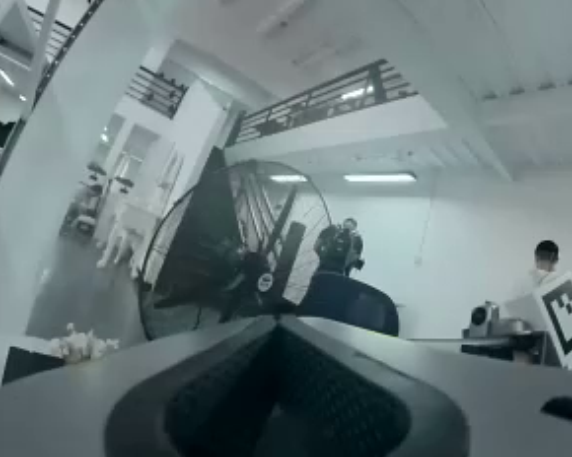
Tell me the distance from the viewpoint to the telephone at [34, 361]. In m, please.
0.494 m
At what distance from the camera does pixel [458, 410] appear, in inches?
2.4 in
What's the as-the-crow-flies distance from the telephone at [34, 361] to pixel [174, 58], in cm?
686.4 cm
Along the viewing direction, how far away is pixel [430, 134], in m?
2.655 m
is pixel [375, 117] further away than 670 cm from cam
Nope
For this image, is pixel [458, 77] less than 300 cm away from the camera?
Yep
